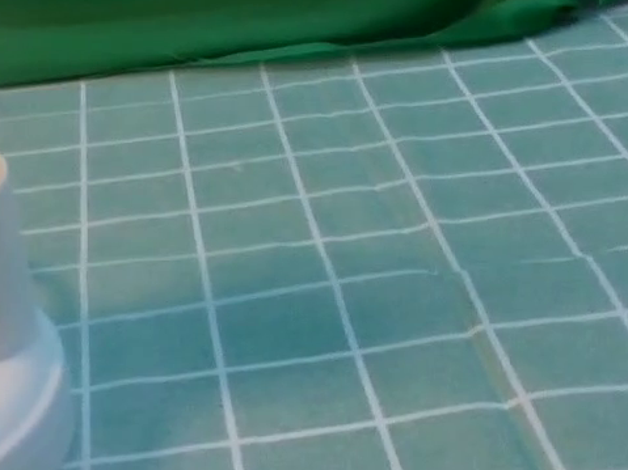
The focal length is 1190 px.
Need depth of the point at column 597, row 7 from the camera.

26.7 in

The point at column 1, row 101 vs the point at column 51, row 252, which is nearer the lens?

the point at column 51, row 252

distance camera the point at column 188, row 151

21.8 in

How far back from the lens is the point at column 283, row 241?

18.9 in

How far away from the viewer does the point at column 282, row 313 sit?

17.2 in

